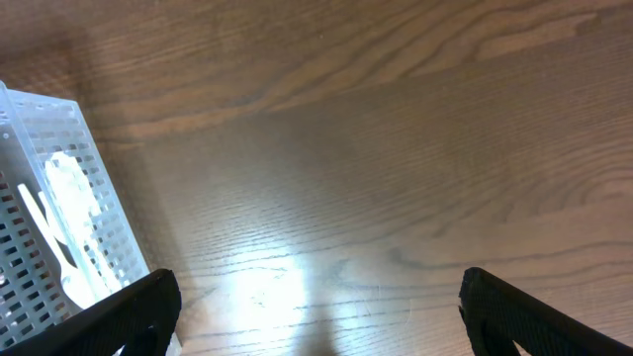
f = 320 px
Query: camera to the spot at (182, 281) distance pls
In centimeters, please. A rough figure will do.
Result: 38
Query: camera to the spot at (16, 108) distance pls
In centimeters, please. A rough figure will do.
Result: 26
Query: camera to the spot at (438, 214) distance pls
In centimeters, please. A rough figure will do.
Result: 36
Query: camera to the spot at (404, 32) distance pls
In centimeters, please. A rough figure will do.
Result: 32
Query: camera to the spot at (297, 87) distance pls
In centimeters, please. A rough figure will do.
Result: 34
Query: camera to the spot at (371, 317) distance pls
In centimeters, please. A rough figure will do.
Result: 38
Query: How far back from the lens is the spot at (224, 142)? In centimeters, please. A rough figure will do.
Result: 35
